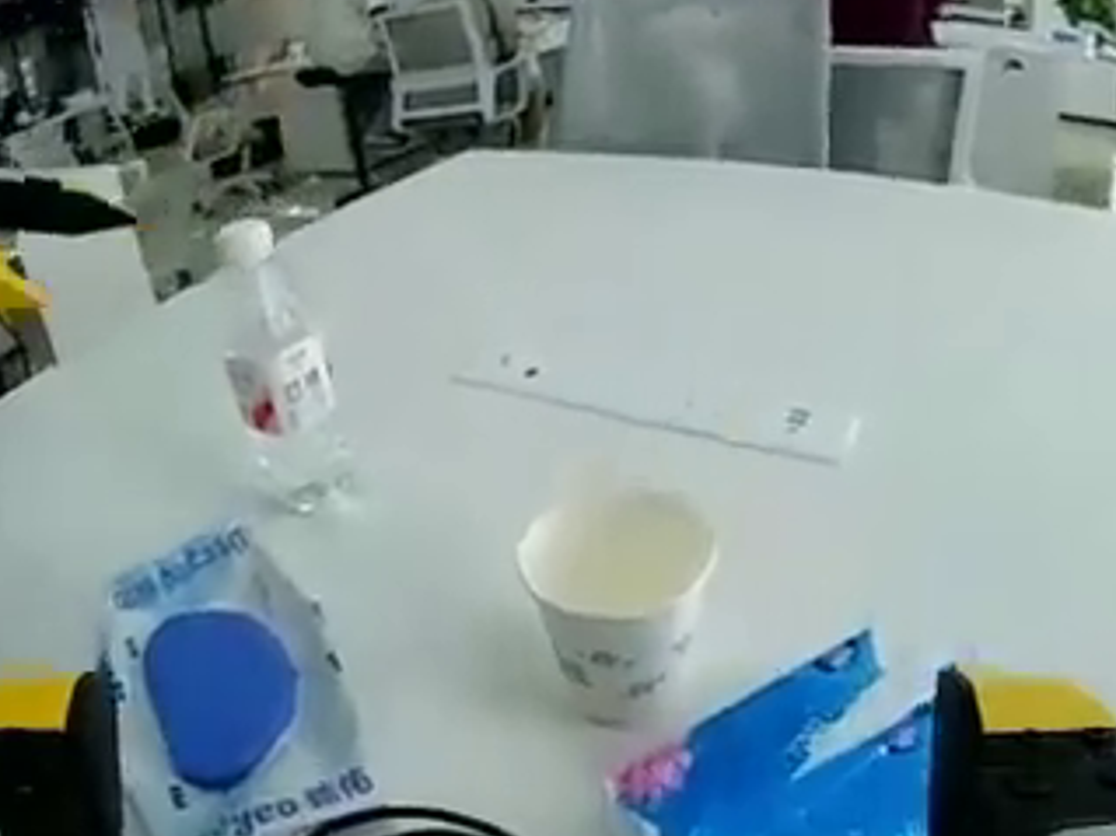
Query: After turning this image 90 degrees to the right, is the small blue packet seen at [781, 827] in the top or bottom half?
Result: bottom
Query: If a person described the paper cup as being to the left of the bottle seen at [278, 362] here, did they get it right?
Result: no
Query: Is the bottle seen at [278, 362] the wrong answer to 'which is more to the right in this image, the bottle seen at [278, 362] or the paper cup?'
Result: yes
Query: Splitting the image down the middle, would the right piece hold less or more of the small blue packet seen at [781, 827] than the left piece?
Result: more
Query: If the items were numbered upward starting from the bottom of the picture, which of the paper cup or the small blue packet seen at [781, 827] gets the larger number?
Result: the paper cup
